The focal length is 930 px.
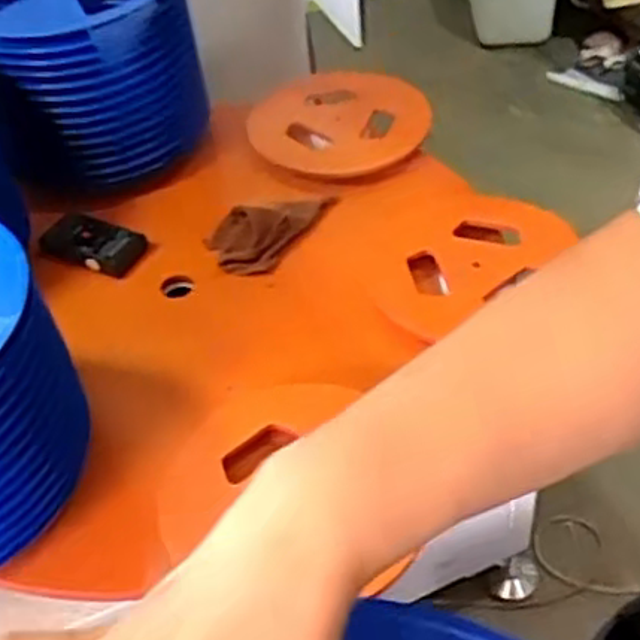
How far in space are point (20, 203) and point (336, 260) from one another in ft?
1.55

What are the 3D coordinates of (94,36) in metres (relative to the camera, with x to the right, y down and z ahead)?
(-0.294, -0.370, 1.218)

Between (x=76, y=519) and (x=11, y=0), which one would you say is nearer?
(x=76, y=519)

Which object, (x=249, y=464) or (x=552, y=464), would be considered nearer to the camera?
(x=552, y=464)

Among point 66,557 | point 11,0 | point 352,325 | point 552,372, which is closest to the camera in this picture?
point 552,372

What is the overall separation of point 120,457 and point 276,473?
72.1cm

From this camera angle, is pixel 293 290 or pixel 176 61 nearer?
pixel 293 290

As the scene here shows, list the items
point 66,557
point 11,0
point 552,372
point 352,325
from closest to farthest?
point 552,372 < point 66,557 < point 352,325 < point 11,0

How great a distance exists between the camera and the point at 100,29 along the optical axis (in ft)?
3.99

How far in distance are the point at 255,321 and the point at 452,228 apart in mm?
286

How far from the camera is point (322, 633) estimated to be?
29.0cm

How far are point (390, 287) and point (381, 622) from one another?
32.19 inches

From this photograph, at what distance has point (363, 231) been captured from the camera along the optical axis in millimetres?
1244

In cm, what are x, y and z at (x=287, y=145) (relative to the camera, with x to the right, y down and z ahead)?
(-4.9, -26.4, 140.8)

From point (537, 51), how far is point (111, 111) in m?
1.59

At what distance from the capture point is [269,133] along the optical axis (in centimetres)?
142.5

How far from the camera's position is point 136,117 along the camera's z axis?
1319mm

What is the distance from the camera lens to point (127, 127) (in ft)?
4.34

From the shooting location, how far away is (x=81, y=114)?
127.4 centimetres

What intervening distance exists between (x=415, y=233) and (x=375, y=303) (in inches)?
5.24

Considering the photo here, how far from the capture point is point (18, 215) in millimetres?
1341

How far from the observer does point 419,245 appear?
1.20m

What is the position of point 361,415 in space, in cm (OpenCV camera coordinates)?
(1.5, 3.3, 32.5)
